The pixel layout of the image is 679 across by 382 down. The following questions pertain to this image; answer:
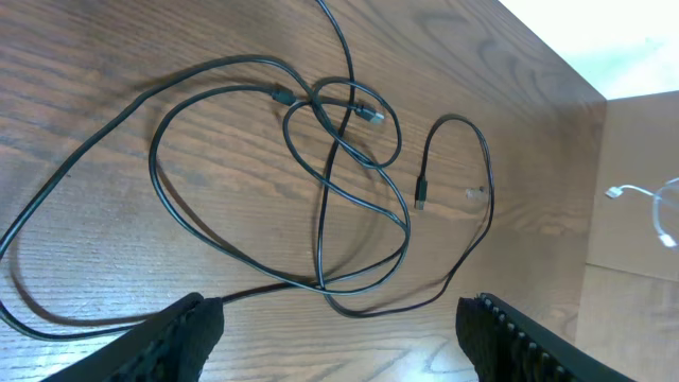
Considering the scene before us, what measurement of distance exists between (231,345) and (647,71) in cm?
89.8

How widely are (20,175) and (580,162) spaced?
37.01 inches

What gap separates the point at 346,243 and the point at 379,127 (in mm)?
140

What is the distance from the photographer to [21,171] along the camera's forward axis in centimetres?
22.1

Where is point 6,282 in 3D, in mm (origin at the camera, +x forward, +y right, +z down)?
(222, -217, 59)

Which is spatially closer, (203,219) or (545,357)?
(545,357)

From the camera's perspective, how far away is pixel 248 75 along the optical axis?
307mm

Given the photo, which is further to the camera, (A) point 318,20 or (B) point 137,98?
(A) point 318,20

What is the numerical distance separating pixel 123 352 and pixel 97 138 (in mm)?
235

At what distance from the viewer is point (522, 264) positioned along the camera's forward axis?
2.118 feet

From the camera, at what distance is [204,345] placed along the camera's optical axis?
3.83 inches

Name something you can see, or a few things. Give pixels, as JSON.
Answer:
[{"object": "black cables", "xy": [324, 278]}]

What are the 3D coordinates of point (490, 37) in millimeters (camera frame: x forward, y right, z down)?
(530, 230, -238)

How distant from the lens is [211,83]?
0.29 meters

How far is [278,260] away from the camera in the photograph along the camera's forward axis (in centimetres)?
33.9

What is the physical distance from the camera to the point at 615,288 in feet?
2.61

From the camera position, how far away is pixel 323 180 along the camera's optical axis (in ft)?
1.16

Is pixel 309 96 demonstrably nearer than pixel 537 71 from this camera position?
Yes
